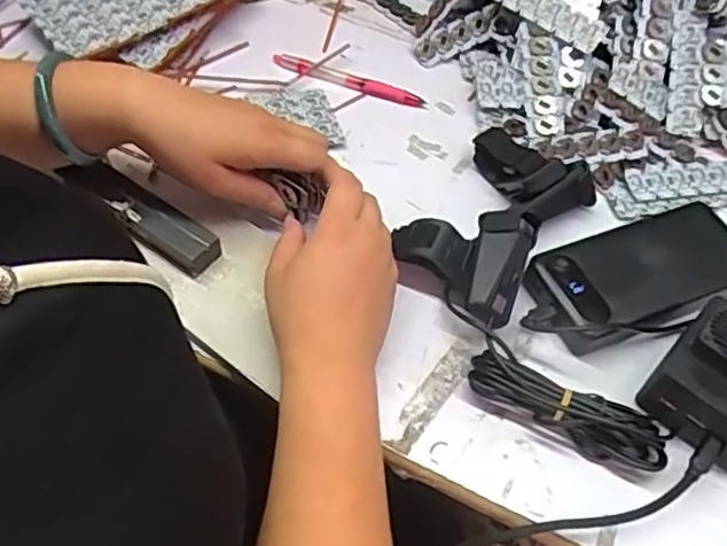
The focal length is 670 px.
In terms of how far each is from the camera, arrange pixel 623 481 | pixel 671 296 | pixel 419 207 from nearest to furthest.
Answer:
pixel 623 481
pixel 671 296
pixel 419 207

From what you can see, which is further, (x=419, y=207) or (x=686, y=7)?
(x=686, y=7)

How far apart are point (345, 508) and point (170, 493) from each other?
99 mm

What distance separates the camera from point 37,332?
25.3 centimetres

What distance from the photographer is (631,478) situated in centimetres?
39.6

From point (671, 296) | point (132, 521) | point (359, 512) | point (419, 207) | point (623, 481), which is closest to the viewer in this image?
point (132, 521)

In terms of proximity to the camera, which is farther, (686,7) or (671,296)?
(686,7)

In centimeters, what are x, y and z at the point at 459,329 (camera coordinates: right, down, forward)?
(6.4, 3.8, 44.9)

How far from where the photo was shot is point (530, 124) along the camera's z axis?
0.56 meters

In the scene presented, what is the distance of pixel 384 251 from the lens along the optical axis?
41.4 cm

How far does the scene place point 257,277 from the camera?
0.46m

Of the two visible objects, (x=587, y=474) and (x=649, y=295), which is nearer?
(x=587, y=474)

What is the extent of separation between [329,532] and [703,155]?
442mm

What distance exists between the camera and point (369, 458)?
0.35 m

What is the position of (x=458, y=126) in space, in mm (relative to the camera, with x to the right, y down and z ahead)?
(82, -126, 579)

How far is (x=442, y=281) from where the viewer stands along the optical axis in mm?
461

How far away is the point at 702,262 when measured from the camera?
467mm

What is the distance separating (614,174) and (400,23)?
0.26 metres

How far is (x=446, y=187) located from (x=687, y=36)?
0.824 ft

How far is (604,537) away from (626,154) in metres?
0.31

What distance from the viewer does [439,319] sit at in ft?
1.49

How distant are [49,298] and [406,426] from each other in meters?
0.22

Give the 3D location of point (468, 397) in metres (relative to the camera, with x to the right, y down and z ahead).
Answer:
(0.066, 0.078, 0.421)
